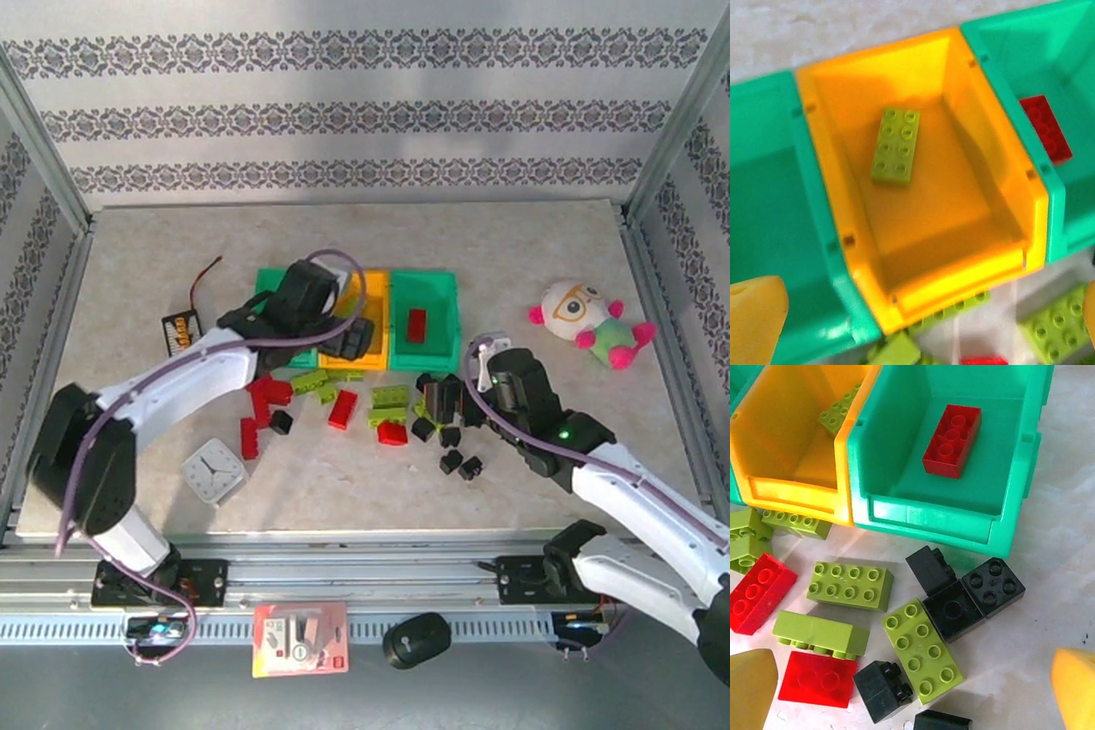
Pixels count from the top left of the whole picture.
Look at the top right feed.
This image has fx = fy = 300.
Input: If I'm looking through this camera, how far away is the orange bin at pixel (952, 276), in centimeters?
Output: 19.3 cm
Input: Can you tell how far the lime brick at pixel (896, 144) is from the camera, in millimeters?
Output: 245 mm
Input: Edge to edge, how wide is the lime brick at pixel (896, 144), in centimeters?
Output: 3.1 cm
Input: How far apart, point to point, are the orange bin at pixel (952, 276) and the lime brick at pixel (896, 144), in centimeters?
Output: 11.4 cm
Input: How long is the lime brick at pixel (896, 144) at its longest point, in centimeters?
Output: 6.5 cm
